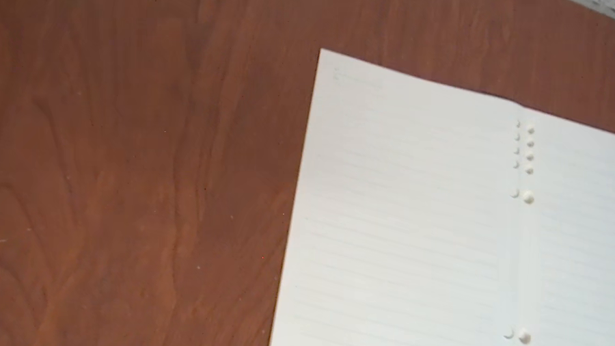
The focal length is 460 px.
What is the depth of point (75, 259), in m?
0.27
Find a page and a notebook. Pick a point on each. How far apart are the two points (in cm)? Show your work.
Page: pixel (395, 308), depth ≈ 28.2 cm
Notebook: pixel (499, 282), depth ≈ 29.5 cm
Offset in the image plane ≈ 7.3 cm
Depth offset = 29.5 - 28.2 = 1.3 cm
Distance = √(offset in the image plane² + depth offset²) = √(7.3² + 1.3²) = 7.4 cm
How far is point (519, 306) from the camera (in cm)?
29.3
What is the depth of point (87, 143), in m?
0.28
